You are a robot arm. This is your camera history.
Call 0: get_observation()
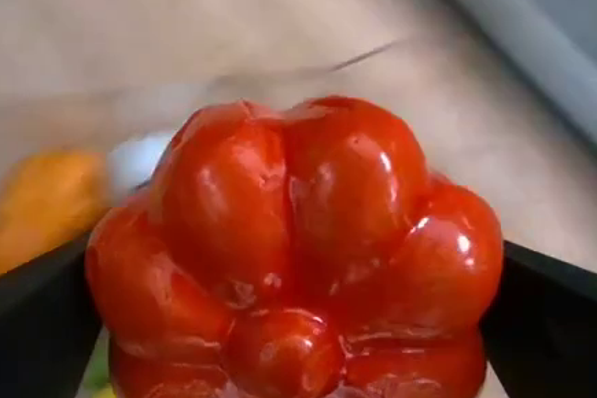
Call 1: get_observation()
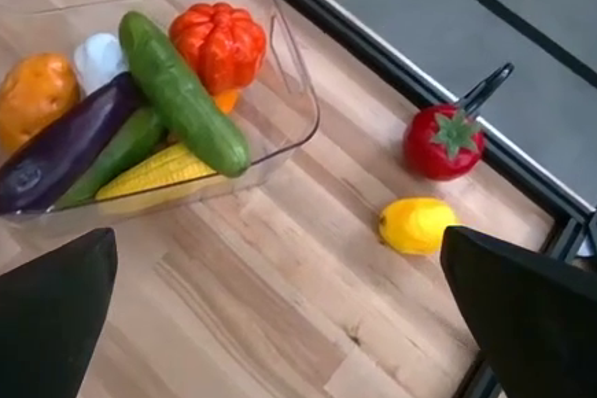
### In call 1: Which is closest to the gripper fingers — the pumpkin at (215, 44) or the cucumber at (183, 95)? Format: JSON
{"value": "cucumber"}

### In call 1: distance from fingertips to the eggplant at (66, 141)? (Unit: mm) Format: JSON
{"value_mm": 256}

